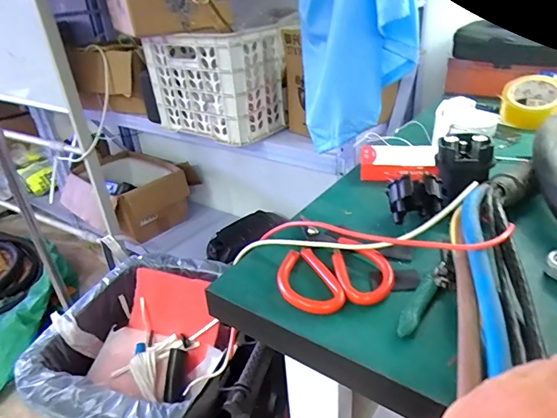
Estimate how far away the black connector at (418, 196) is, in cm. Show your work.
Endpoints: (386, 195), (443, 195)
True span ≈ 7.0 cm
Apparent span = 443 - 386 = 57 px
Focal length ≈ 410 px
Distance = focal length * true span / apparent span = 410 * 7.0 / 57 = 50.4 cm
